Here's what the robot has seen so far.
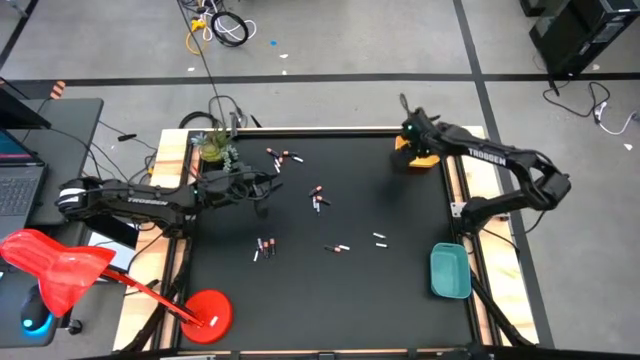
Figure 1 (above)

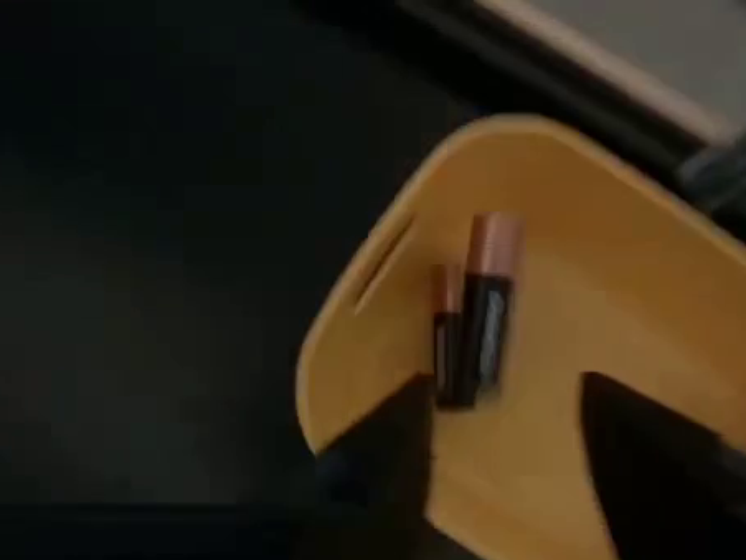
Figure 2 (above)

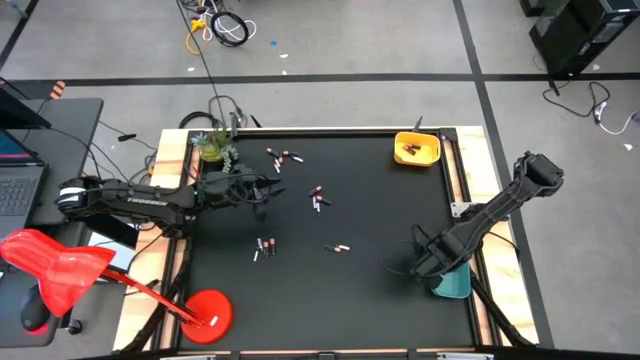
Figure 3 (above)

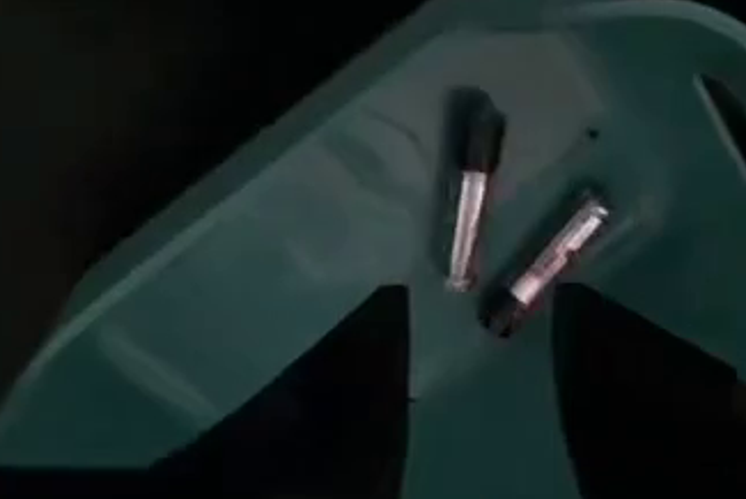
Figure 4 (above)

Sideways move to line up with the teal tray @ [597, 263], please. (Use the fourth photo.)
right by 0.032 m
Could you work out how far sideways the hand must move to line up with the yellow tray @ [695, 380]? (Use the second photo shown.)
right by 0.069 m
